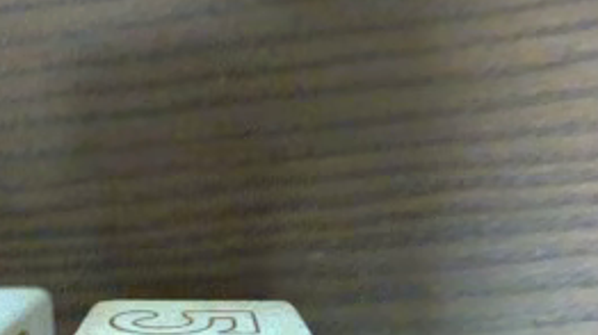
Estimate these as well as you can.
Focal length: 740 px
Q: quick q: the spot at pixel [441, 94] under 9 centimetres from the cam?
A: no
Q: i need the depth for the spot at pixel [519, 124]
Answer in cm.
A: The camera sees the spot at pixel [519, 124] at a depth of 12.4 centimetres.
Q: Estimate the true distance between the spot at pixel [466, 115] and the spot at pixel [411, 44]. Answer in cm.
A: Measured point to point, the spot at pixel [466, 115] and the spot at pixel [411, 44] are 1.4 centimetres apart.
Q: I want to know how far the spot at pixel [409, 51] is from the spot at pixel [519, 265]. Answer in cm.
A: From the spot at pixel [409, 51] to the spot at pixel [519, 265] it is 3.8 centimetres.
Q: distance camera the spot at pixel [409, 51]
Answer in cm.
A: The photo places the spot at pixel [409, 51] at a depth of 12.2 centimetres.
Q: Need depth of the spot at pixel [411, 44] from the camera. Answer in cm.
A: From the viewpoint of this photo, the spot at pixel [411, 44] is 12.2 centimetres away.
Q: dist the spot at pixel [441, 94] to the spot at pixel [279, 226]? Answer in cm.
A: The straight-line distance between the spot at pixel [441, 94] and the spot at pixel [279, 226] is 3.3 centimetres.
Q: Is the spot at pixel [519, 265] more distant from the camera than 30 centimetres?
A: no
